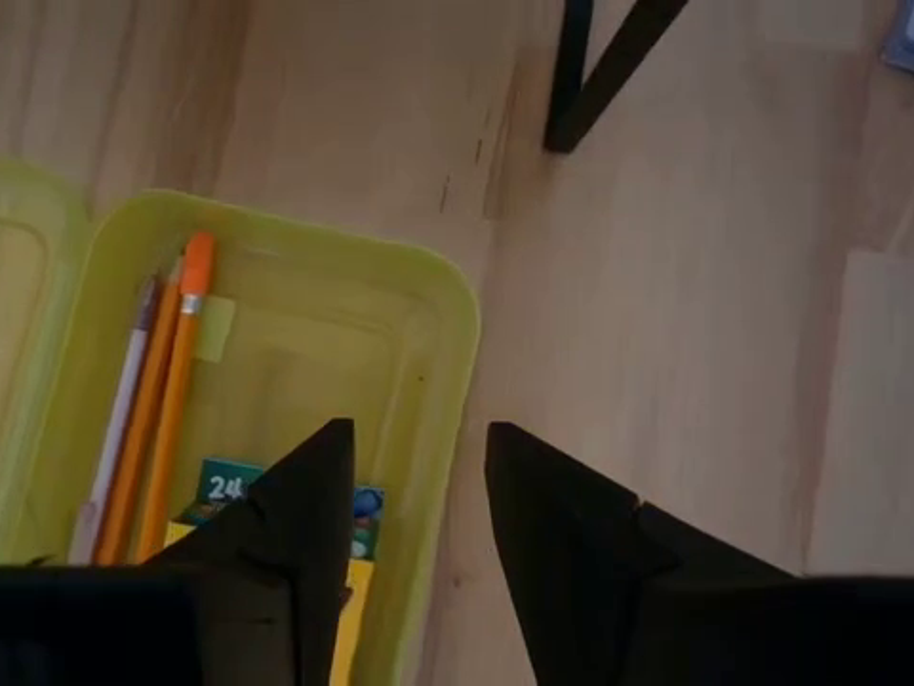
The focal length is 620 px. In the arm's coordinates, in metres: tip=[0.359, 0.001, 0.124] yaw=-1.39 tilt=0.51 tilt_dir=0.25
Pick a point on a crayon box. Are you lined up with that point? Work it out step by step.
Crayon box: pixel (218, 477)
Spot straight below the gripper: (415, 452)
Offset right in the picture: about -0.075 m
Offset up in the picture: about -0.010 m
Picture right, in the arm's axes = (cos(yaw), sin(yaw)) = (cos(-1.39), sin(-1.39)) = (0.180, -0.984)
Picture up, in the arm's axes = (-sin(yaw), cos(yaw)) = (0.984, 0.180)
Move = offset right * picture right + offset up * picture up = -0.075 * (0.180, -0.984) + (-0.010) * (0.984, 0.180) = (-0.023, 0.072) m
Goal = tip + move = (0.359, 0.001) + (-0.023, 0.072) = (0.336, 0.073) m
Distance to move = sqrt((-0.023)^2 + 0.072^2) = 0.076 m
Lined up (within 0.02 m)? 0.076 >= 0.02, so no
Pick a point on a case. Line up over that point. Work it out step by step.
Case: pixel (448, 326)
Spot straight below the gripper: (415, 452)
Offset right in the picture: about 0.014 m
Offset up in the picture: about 0.048 m
Picture right, in the arm's axes = (cos(yaw), sin(yaw)) = (cos(-1.39), sin(-1.39)) = (0.180, -0.984)
Picture up, in the arm's axes = (-sin(yaw), cos(yaw)) = (0.984, 0.180)
Move = offset right * picture right + offset up * picture up = 0.014 * (0.180, -0.984) + 0.048 * (0.984, 0.180) = (0.050, -0.005) m
Goal = tip + move = (0.359, 0.001) + (0.050, -0.005) = (0.409, -0.004) m
Distance to move = sqrt(0.050^2 + (-0.005)^2) = 0.050 m
Lined up to begin with (within 0.02 m)? 0.050 >= 0.02, so no
